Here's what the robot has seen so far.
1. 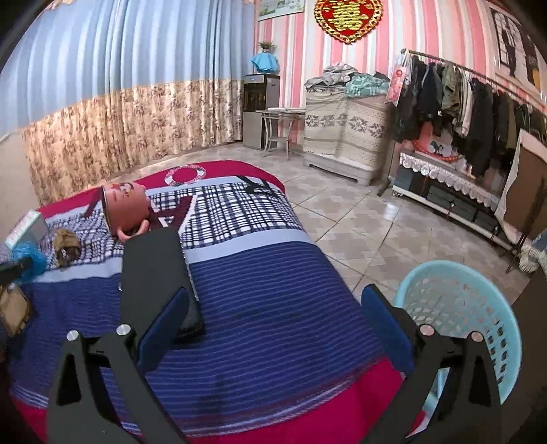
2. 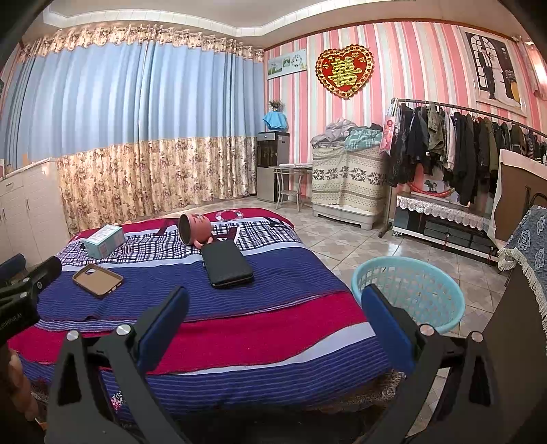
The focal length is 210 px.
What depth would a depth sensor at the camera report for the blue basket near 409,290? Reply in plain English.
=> 0.43m.
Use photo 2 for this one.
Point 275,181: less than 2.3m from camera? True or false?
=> False
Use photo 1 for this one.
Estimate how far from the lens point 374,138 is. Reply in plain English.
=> Close to 1.53m.
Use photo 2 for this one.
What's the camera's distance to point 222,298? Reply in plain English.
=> Maybe 0.32m.
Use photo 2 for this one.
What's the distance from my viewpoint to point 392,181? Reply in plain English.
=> That's 1.63m.
